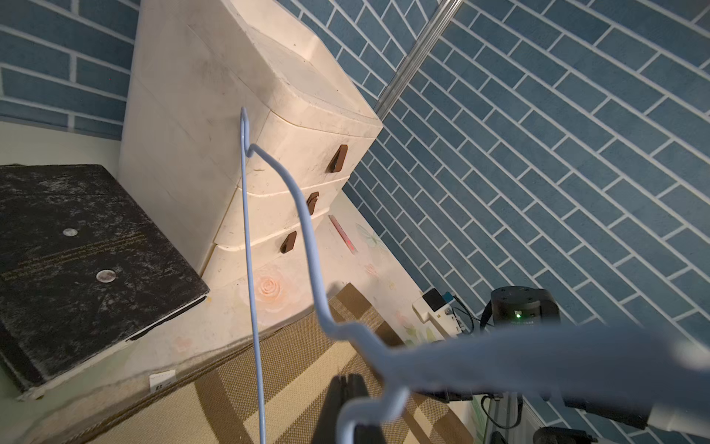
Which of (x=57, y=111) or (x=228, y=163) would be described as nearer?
(x=228, y=163)

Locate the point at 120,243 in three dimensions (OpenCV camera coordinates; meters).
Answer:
(-0.251, 0.005, 0.275)

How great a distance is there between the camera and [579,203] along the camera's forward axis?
53.9cm

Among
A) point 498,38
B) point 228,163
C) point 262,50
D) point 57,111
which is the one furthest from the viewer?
point 498,38

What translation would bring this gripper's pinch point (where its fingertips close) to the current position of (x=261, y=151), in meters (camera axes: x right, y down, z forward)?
(-0.068, -0.115, 0.103)

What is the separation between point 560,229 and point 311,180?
58.3 centimetres

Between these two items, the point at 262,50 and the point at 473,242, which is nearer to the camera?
the point at 262,50

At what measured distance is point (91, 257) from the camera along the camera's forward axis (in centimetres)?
25.1

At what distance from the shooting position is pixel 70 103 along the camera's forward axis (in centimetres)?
35.7

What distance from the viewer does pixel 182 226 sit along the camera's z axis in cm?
29.4

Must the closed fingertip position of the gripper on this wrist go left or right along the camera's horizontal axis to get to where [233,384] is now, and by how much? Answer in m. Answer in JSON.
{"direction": "left", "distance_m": 0.117}

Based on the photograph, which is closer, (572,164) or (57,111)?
(57,111)

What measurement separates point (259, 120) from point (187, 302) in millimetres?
203

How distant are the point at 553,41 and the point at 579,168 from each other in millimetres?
260

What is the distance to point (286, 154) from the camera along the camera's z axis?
239 millimetres

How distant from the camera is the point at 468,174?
654mm

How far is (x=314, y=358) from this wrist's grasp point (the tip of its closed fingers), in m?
0.257

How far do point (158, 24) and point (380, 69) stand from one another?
56.8 centimetres

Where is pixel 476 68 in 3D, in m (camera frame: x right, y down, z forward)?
(0.322, -0.394, 0.617)

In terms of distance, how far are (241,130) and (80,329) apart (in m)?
0.211

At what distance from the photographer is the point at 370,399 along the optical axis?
76 millimetres

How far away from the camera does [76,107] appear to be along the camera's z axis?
36.5 cm

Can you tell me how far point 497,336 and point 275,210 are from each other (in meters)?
0.285

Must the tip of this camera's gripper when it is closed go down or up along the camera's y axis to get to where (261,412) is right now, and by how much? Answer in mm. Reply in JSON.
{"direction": "down", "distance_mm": 107}

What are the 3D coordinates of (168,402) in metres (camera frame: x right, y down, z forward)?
(-0.159, 0.137, 0.221)

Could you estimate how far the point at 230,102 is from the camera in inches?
8.59

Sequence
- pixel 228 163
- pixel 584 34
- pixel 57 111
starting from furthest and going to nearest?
pixel 584 34
pixel 57 111
pixel 228 163
